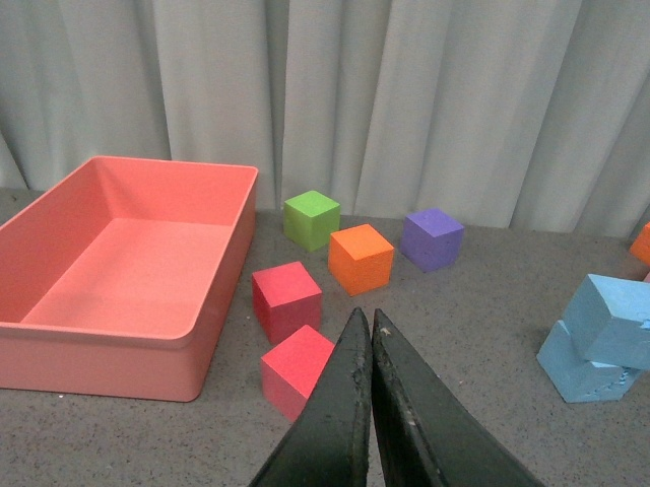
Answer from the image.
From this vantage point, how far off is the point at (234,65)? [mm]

559 mm

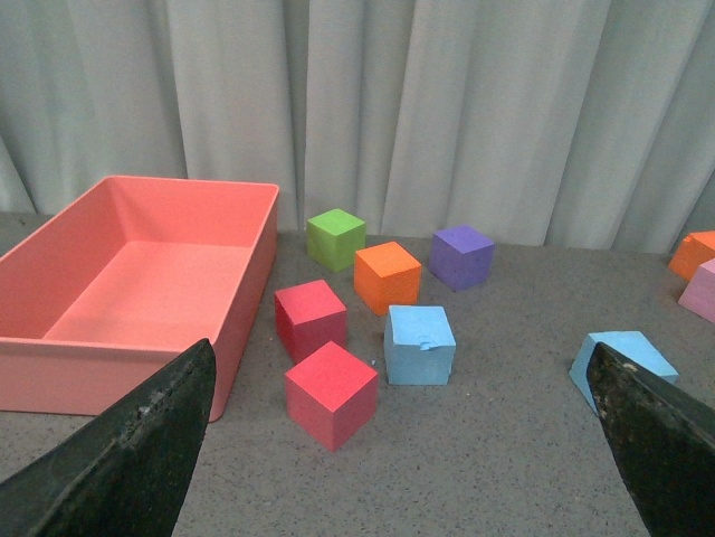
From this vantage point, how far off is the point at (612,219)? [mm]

693 mm

